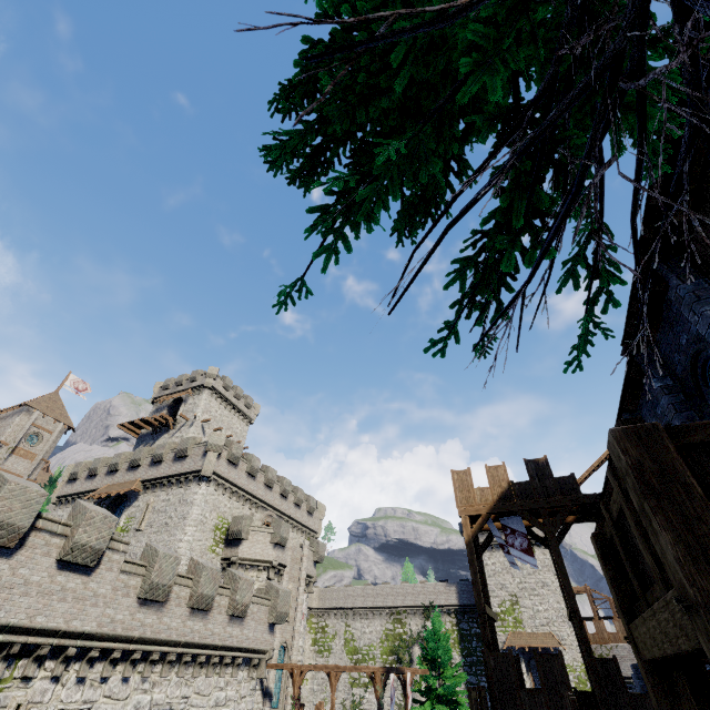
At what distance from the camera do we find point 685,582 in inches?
86.8

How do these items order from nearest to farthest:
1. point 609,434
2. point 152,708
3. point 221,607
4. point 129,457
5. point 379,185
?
point 379,185
point 609,434
point 152,708
point 221,607
point 129,457

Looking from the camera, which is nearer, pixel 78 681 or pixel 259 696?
pixel 78 681

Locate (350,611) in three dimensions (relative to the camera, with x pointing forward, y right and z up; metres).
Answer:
(51.28, -0.72, -37.10)

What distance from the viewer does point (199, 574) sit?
719 inches

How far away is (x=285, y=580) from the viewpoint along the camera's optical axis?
30891 millimetres

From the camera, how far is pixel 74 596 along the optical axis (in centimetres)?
1335

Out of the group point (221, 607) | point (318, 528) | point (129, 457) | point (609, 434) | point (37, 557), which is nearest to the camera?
point (609, 434)

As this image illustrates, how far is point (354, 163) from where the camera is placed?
12.8 feet

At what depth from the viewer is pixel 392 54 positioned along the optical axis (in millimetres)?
2566

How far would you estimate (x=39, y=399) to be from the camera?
49594 mm

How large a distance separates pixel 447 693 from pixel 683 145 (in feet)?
122

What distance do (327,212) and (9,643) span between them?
17.8 m

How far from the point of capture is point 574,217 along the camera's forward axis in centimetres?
401

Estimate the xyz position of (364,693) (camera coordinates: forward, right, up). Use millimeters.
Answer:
(44906, 1193, -42871)

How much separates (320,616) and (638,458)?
207 feet

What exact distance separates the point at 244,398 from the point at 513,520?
44013 mm

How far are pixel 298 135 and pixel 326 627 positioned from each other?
63.5m

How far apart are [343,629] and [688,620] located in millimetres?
60652

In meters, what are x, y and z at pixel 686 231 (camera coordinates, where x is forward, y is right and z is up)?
(1.69, 1.57, 0.59)

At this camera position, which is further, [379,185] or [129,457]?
[129,457]

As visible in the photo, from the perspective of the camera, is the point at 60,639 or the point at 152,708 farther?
the point at 152,708

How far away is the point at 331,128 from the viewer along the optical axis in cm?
301
